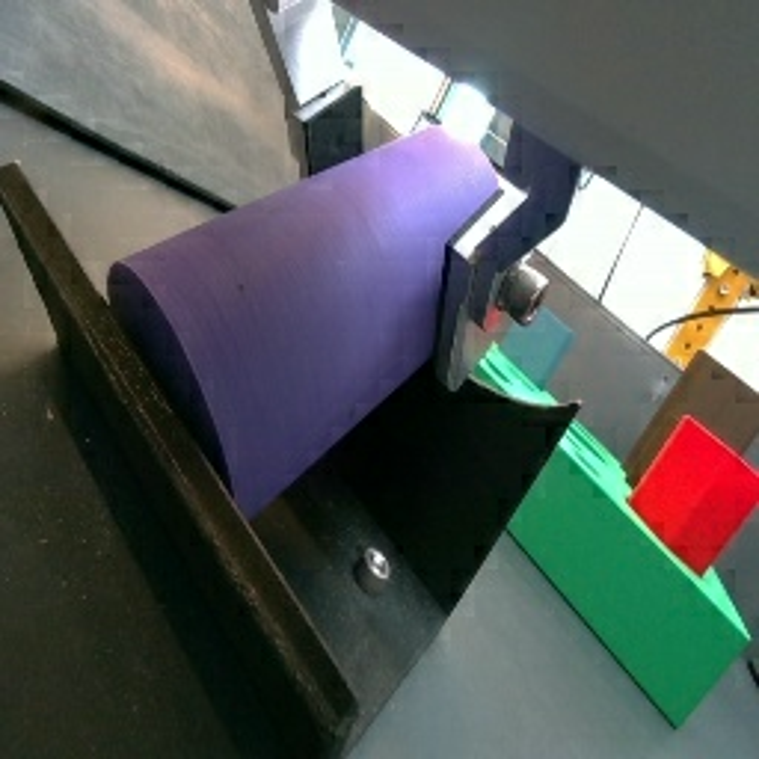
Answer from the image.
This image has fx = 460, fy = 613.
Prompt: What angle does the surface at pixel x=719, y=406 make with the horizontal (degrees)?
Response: 88°

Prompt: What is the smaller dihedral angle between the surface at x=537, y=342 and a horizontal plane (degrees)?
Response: 89°

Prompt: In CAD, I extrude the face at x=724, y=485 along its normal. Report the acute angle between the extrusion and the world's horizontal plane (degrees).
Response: 0°

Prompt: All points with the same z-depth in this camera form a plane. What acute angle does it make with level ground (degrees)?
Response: 76°

